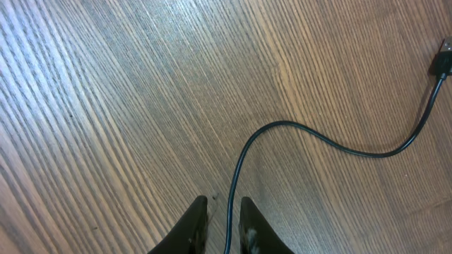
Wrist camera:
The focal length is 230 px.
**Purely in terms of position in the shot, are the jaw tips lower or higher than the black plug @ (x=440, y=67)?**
The jaw tips are lower in the shot.

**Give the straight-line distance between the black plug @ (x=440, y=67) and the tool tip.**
19.8 cm in a straight line.

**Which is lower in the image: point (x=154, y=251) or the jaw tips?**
In the image, point (x=154, y=251) appears lower than the jaw tips.

